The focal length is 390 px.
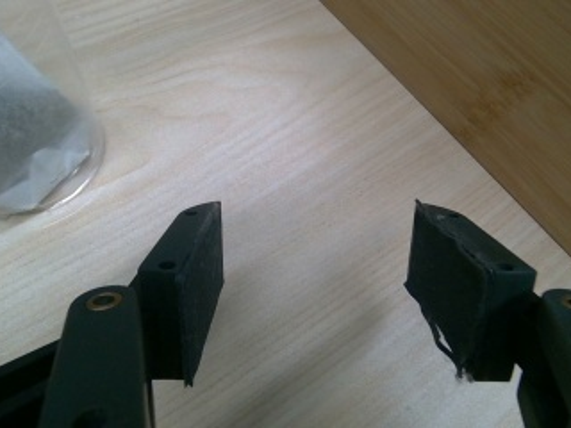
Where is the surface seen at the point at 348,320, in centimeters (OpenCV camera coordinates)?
(1.9, 3.2, 11.5)

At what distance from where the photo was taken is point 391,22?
145 mm

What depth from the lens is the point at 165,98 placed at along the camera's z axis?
0.471 feet

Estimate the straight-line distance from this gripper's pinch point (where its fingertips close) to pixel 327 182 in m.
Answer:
0.028

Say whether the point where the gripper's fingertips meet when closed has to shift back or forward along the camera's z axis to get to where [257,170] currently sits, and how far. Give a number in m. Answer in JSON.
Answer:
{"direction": "forward", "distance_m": 0.021}

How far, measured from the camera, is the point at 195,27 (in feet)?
0.526

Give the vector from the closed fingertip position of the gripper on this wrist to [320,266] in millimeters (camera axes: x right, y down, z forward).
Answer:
(1, 9, 8)

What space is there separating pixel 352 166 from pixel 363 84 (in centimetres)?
3.9

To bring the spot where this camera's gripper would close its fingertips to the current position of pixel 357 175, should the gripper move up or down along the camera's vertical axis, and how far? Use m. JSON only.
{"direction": "up", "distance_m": 0.021}

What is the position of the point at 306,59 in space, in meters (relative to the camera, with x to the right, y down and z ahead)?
(0.008, -0.063, 0.158)

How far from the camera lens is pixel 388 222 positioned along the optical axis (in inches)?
5.13

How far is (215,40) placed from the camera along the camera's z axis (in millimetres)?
158

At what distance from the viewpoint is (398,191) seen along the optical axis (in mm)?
136

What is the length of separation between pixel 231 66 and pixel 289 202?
6.3 cm

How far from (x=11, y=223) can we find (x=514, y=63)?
0.160 meters

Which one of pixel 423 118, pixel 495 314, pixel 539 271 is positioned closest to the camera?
pixel 495 314

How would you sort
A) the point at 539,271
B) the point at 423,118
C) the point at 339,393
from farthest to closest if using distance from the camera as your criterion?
the point at 423,118 > the point at 539,271 > the point at 339,393

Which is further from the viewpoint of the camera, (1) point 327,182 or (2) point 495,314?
(1) point 327,182

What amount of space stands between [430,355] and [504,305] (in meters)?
0.050

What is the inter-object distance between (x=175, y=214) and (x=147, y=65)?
66 millimetres

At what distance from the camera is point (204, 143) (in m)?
0.137

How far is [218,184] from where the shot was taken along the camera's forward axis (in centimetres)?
13.0

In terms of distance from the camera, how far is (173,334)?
0.071 meters

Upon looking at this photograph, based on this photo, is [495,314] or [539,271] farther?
[539,271]

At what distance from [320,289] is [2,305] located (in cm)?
9.1

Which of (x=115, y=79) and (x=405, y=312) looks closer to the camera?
(x=405, y=312)

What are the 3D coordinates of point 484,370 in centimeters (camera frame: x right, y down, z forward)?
(3.8, 3.0, 7.4)
